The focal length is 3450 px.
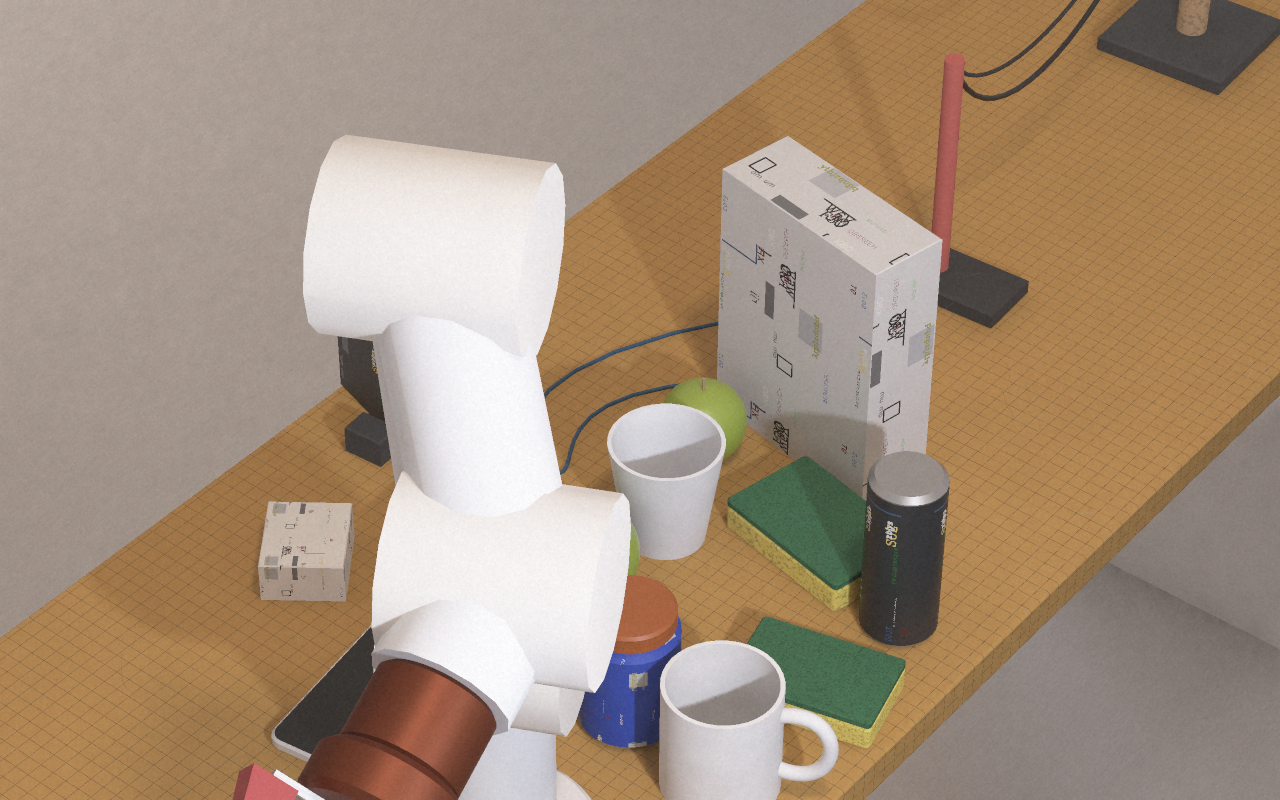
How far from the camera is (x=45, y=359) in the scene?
3.65 m

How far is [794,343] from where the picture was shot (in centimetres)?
238.2

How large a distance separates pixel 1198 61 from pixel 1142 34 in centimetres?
5.7

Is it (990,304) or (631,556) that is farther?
(990,304)

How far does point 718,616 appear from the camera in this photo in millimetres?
2323

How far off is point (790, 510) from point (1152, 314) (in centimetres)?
37.6

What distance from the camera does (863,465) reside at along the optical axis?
237.8cm

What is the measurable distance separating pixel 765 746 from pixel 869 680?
0.12m

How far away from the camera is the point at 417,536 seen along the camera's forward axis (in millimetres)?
1709

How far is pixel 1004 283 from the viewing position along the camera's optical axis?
8.461 ft

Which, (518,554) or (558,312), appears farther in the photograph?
(558,312)

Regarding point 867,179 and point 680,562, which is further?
point 867,179

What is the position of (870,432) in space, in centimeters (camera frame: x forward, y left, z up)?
(236.2, -15.8, -2.2)

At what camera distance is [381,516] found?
2398 mm

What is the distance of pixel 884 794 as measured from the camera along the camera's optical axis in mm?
3177

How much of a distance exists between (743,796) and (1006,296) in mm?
558

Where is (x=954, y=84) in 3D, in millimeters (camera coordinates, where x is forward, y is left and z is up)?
(2479, -226, 227)
